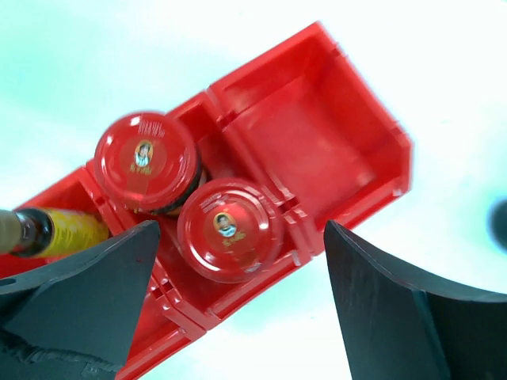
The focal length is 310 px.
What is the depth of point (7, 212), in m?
0.194
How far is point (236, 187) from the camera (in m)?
0.198
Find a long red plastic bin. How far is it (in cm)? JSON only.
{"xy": [293, 124], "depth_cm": 34.5}
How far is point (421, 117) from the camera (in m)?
0.352
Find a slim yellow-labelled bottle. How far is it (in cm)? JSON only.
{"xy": [32, 233], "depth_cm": 21.0}
